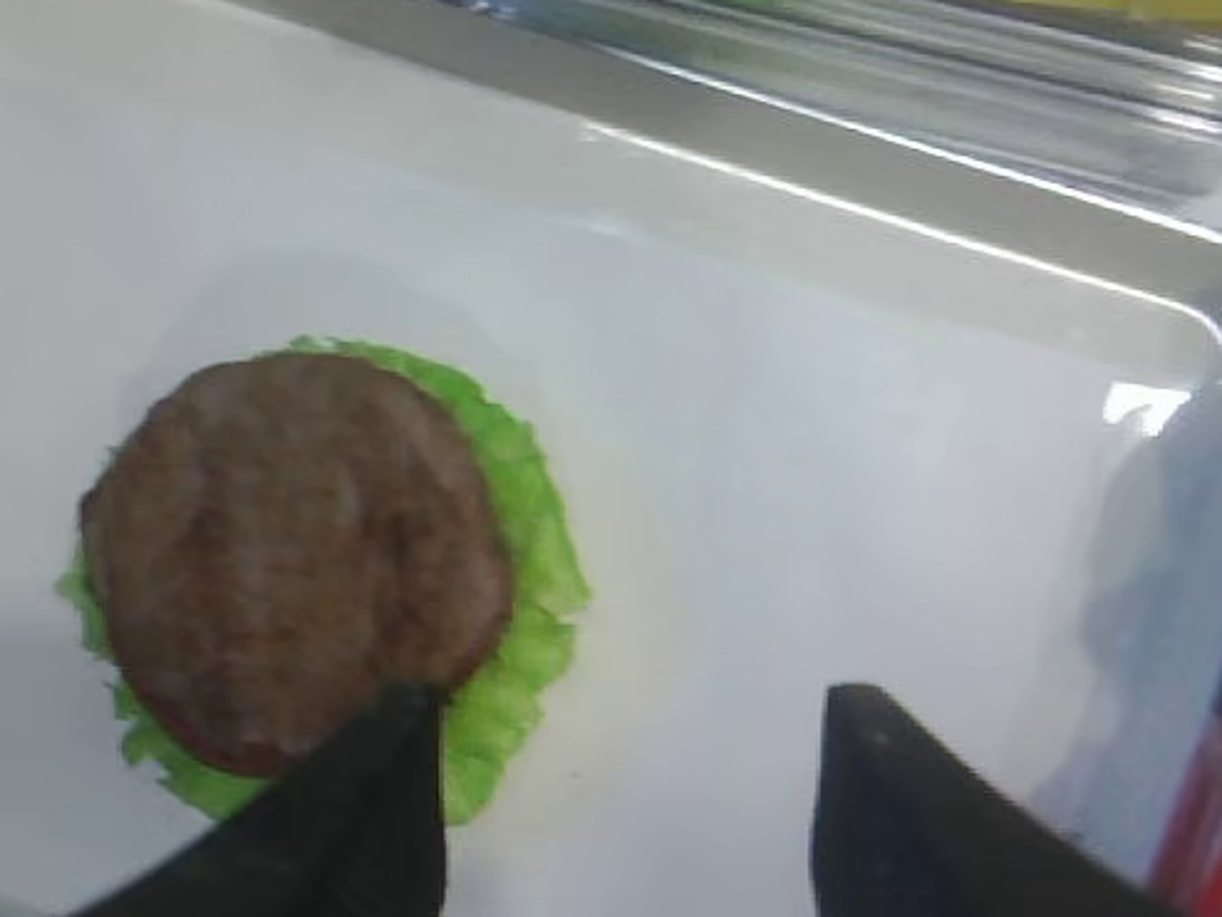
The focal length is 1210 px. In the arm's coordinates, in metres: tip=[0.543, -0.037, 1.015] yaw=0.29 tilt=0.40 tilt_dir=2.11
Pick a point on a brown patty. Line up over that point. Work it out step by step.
Brown patty: pixel (293, 544)
Spot straight below the gripper: (701, 666)
Error right in the image ≈ -0.086 m
Error up in the image ≈ 0.030 m
Image right, in the arm's axes = (cos(yaw), sin(yaw)) = (cos(0.29), sin(0.29)) = (0.958, 0.286)
Image up, in the arm's axes = (-sin(yaw), cos(yaw)) = (-0.286, 0.958)
Move = error right · image right + error up · image up = -0.086 · (0.958, 0.286) + 0.030 · (-0.286, 0.958) = (-0.091, 0.004) m
Target = tip + move = (0.543, -0.037) + (-0.091, 0.004) = (0.452, -0.033) m
Length of the move = √((-0.091)² + 0.004²) = 0.091 m
Lined up already (within 0.02 m)? 0.091 ≥ 0.02, so no
